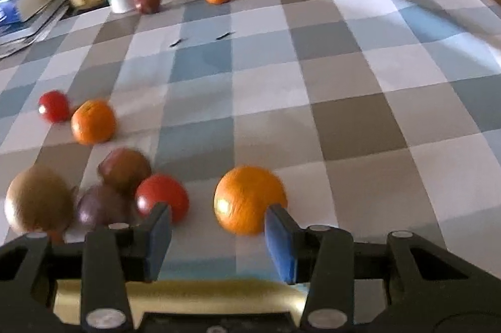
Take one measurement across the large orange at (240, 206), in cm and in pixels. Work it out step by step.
Physical span ≈ 4.5 cm
Edges: (221, 226), (273, 173)
Span in pixels = √((273 - 221)² + (226 - 173)²) = 74 px
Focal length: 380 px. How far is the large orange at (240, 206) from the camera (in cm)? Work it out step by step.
Distance = focal length · physical span / span in pixels = 380 · 4.5 / 74 = 23.1 cm
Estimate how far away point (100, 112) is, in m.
0.321
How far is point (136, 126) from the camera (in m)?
0.339
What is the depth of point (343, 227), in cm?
22.0
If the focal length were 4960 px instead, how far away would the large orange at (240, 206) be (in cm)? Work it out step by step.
Distance = focal length · physical span / span in pixels = 4960 · 4.5 / 74 = 301.6 cm
